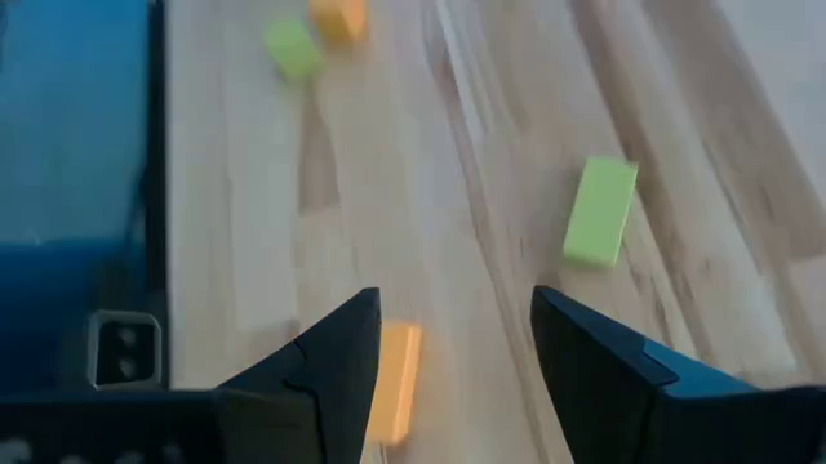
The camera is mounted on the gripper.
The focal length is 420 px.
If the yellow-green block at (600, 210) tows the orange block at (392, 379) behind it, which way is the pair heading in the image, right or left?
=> right
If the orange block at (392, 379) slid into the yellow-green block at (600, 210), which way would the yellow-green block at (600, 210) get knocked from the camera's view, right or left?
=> right
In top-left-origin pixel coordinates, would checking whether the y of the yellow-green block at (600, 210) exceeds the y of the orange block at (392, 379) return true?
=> no
